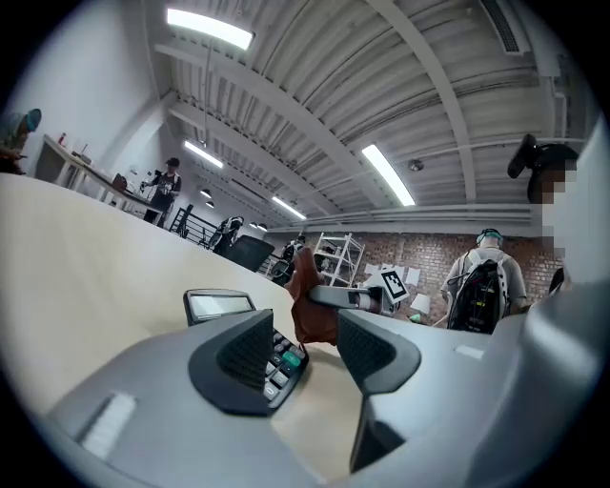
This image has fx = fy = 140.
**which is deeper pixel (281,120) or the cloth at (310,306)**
pixel (281,120)

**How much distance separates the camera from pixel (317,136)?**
approx. 201.4 cm

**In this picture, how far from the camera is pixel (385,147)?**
approx. 183.5 cm

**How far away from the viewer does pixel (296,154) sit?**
approx. 287.0 cm

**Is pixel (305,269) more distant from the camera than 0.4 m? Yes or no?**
no

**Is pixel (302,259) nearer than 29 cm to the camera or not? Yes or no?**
yes

